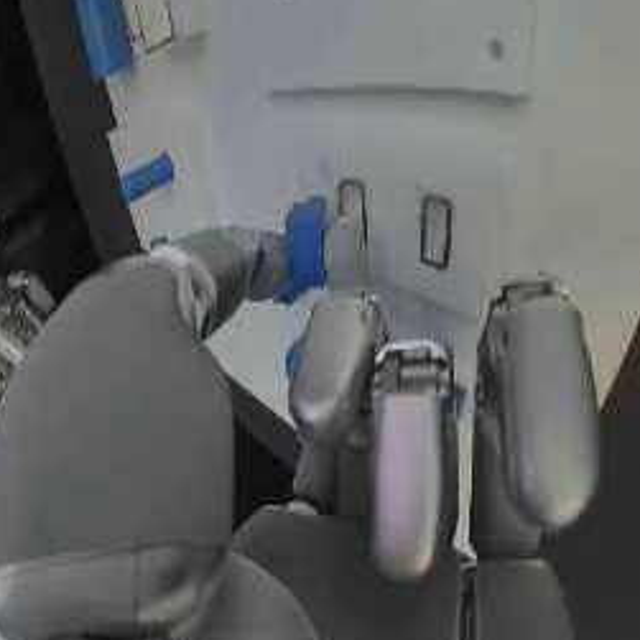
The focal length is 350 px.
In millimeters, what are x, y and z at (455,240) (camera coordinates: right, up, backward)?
(50, 23, -121)

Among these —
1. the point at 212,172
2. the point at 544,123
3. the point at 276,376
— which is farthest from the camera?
the point at 276,376

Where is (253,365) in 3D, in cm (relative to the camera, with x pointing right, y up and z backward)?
(-6.0, -3.3, -30.6)

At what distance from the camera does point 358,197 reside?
0.456 feet

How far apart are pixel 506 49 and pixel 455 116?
0.03 m

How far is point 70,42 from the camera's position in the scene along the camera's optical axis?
0.28 meters

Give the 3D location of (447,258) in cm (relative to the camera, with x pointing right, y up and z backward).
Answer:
(4.9, 1.8, -12.6)

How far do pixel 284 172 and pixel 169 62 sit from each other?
0.360 ft

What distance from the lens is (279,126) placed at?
153mm

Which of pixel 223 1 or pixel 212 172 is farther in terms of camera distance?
pixel 212 172

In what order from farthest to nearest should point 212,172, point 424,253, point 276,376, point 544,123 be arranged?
1. point 276,376
2. point 212,172
3. point 424,253
4. point 544,123

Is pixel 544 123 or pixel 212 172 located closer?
pixel 544 123

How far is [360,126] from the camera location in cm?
12.7

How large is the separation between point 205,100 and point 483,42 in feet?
0.51

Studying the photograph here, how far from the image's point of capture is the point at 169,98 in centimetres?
19.8

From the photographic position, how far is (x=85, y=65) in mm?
273

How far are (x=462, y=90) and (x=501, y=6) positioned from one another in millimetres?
26

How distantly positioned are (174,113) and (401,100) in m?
0.16

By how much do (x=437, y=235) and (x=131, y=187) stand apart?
0.19 metres

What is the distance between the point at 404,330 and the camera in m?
0.17

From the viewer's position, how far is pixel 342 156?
0.449ft

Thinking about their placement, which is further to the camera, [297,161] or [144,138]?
[144,138]

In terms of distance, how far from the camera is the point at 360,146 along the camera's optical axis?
13.0 cm
